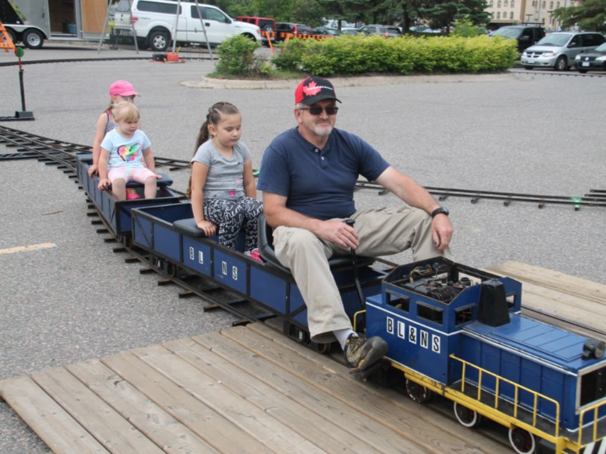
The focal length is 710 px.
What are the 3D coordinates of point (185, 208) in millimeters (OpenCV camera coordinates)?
(-1132, -175, 6869)

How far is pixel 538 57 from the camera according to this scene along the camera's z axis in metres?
31.9

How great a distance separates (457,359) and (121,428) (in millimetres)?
1754

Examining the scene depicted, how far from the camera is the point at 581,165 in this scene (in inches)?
452

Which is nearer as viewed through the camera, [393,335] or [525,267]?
[393,335]

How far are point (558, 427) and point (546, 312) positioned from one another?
2244 mm

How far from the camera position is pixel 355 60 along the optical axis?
78.1 ft

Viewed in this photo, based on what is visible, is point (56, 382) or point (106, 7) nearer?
point (56, 382)

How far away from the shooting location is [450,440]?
3.50 m

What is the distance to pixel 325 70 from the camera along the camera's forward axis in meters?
23.3

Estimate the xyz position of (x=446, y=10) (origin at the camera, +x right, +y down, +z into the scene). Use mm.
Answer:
(8591, -12948, 42293)

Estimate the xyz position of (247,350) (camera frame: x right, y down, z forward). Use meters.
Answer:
(-0.36, 0.81, 4.66)

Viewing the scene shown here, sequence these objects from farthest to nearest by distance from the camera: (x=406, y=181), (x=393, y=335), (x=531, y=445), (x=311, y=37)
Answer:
1. (x=311, y=37)
2. (x=406, y=181)
3. (x=393, y=335)
4. (x=531, y=445)

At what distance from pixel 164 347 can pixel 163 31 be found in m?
33.1

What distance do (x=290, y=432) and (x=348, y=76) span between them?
69.5ft

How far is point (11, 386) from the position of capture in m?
4.10

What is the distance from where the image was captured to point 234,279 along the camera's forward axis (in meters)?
5.33

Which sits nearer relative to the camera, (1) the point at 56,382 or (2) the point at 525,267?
(1) the point at 56,382

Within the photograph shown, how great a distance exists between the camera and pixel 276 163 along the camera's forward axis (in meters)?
4.69

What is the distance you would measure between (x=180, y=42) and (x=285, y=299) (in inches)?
1370

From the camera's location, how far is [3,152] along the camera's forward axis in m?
12.3

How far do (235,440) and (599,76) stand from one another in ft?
96.6

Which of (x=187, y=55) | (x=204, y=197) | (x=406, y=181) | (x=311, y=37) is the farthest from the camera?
(x=187, y=55)
